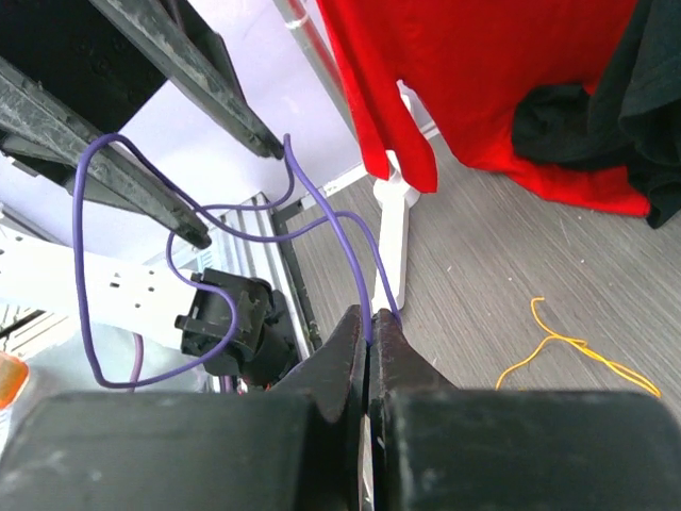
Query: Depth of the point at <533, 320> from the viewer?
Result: 435mm
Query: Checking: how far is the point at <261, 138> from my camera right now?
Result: 132mm
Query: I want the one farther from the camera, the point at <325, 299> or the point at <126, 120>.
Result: The point at <325, 299>
